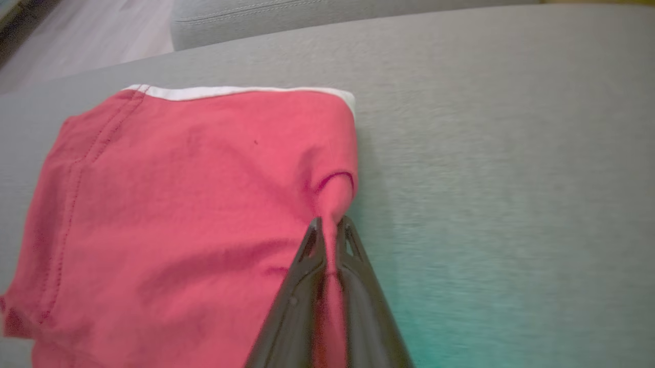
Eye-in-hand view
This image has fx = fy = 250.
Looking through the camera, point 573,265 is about 10.0 cm away.
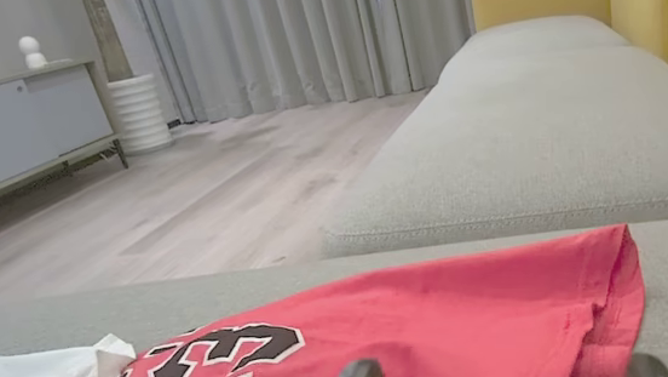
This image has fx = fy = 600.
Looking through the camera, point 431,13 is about 367.4 cm away.
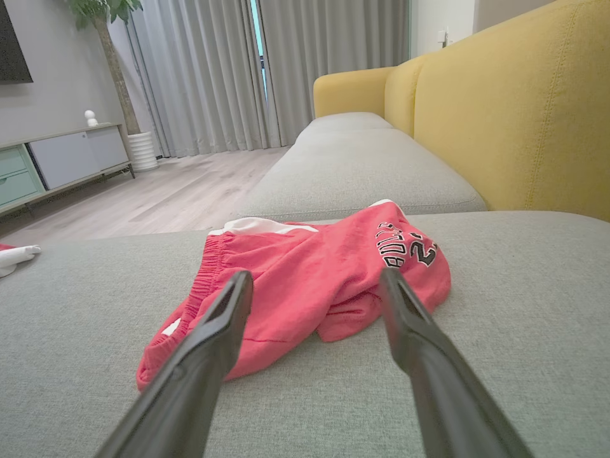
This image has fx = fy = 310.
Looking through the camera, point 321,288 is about 23.2 cm away.
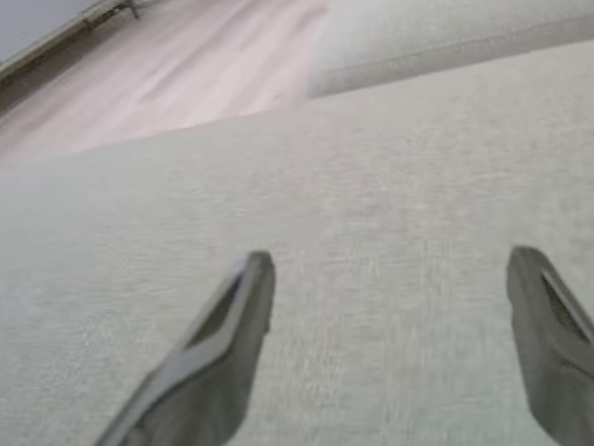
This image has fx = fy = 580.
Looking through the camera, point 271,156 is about 34.5 cm away.
